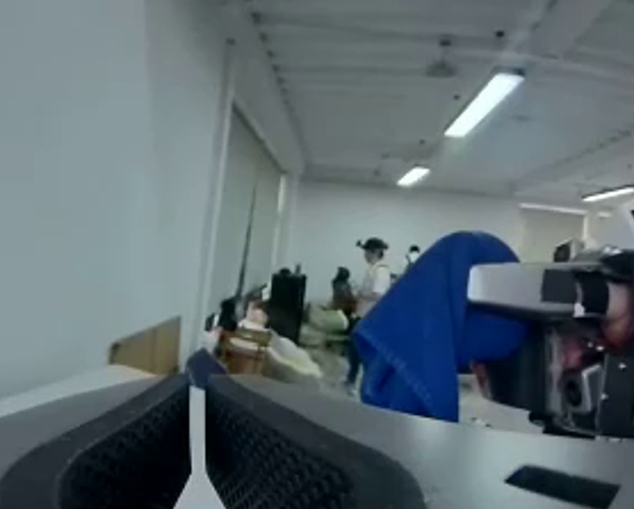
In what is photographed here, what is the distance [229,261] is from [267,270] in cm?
175.1

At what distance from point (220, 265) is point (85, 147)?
2.119 metres

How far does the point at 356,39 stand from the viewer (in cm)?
218.0

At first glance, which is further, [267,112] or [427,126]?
[427,126]

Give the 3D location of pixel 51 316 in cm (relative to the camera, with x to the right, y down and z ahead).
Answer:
(-71.5, 20.0, 76.8)

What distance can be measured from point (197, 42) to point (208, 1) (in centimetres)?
25.7

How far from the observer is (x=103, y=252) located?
0.984 meters

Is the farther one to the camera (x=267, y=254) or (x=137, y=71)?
(x=267, y=254)

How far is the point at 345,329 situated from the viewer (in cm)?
443.3

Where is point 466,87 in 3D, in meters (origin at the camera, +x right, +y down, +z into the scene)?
(1.303, -1.305, 2.765)

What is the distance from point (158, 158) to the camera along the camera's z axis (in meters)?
1.259

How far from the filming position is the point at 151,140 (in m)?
1.179

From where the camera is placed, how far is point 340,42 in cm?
222.2

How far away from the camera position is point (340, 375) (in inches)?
156.02

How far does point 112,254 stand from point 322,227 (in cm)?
423.0

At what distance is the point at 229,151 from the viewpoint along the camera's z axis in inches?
106.04

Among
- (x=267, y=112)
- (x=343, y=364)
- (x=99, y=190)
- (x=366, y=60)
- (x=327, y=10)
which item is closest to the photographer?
(x=99, y=190)

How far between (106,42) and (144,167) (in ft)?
1.637

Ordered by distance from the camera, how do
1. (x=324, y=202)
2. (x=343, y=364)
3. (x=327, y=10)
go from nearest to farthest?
(x=327, y=10), (x=343, y=364), (x=324, y=202)

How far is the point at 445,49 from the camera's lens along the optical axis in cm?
219.0

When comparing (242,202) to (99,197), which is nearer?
(99,197)

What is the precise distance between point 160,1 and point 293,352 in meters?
3.306

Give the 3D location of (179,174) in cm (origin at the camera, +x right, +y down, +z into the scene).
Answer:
(-62.2, -36.9, 147.5)
